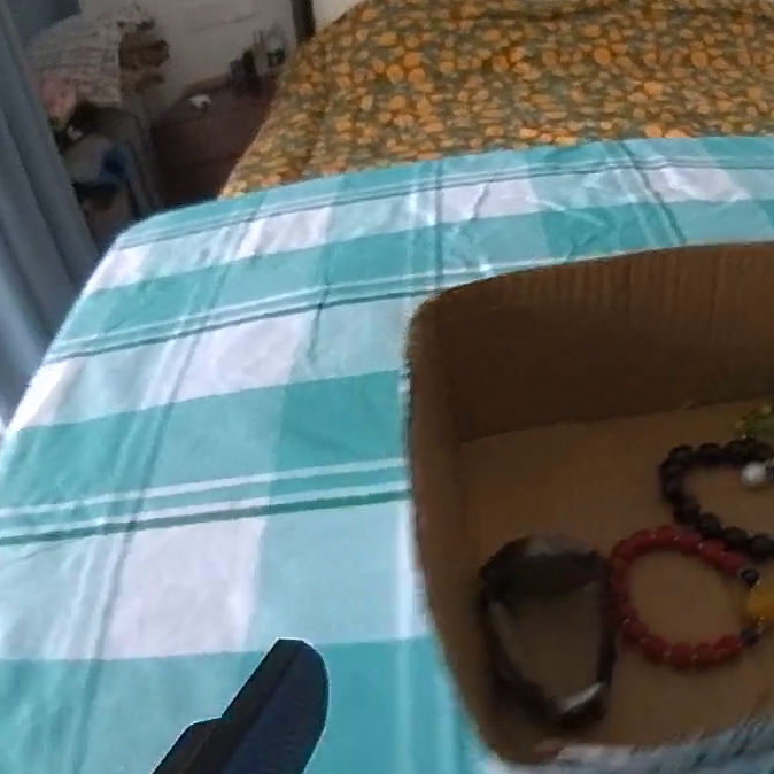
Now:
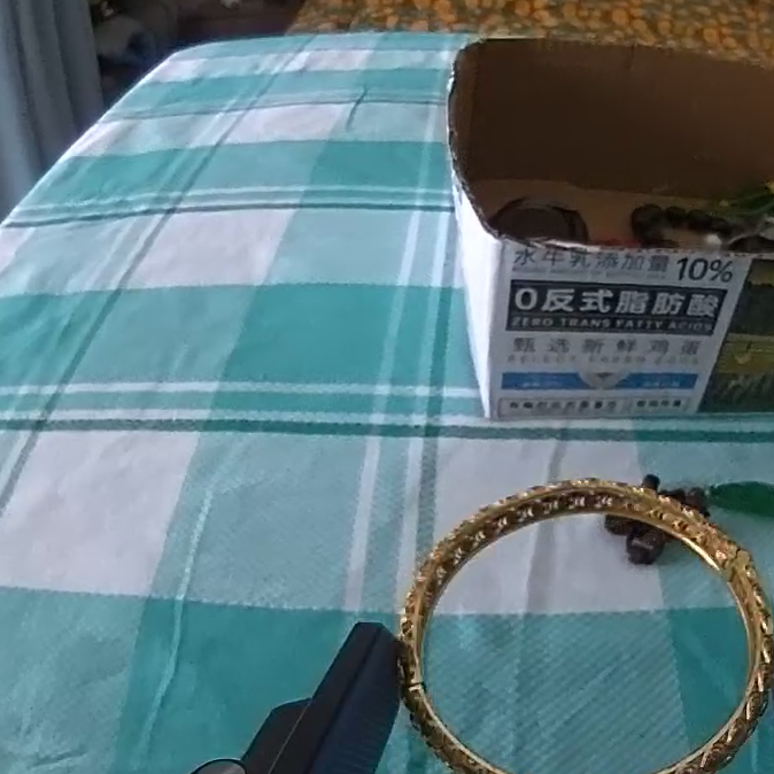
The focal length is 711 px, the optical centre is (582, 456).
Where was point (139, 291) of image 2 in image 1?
[119, 664]
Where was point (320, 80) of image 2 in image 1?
[276, 273]
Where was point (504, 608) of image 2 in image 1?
out of view
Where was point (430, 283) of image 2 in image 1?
hidden
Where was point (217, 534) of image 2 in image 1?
out of view
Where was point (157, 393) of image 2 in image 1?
out of view
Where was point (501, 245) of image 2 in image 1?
out of view
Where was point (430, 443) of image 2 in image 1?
out of view
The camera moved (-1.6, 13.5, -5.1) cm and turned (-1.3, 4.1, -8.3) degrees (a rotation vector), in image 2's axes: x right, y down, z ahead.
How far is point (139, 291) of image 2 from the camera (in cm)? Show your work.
Match in image 1: (119, 664)
Lens distortion: too large to triangulate
Estimated depth ≈ 29.2 cm
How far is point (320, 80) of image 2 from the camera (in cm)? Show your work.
Match in image 1: (276, 273)
Lens distortion: too large to triangulate
Estimated depth ≈ 50.3 cm
